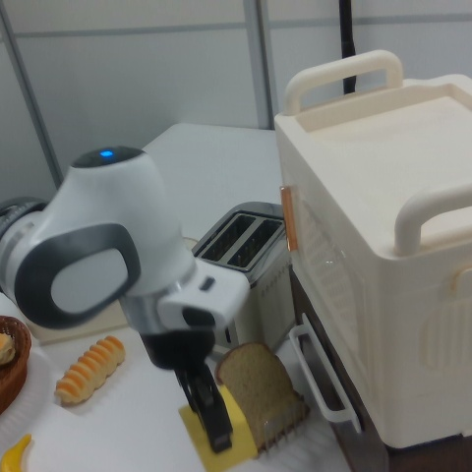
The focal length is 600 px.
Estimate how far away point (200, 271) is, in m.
0.587
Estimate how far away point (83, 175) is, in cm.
51.9
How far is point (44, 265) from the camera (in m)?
0.492
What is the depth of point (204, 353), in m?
0.611
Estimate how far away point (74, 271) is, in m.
0.498
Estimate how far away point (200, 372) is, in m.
0.613
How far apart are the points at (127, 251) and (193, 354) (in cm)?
14.7
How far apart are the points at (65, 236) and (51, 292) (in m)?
0.048
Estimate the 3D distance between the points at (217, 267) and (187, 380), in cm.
12.4
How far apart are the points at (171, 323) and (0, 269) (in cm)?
16.7
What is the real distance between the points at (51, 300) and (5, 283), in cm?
5.4
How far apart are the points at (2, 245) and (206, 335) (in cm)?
22.3
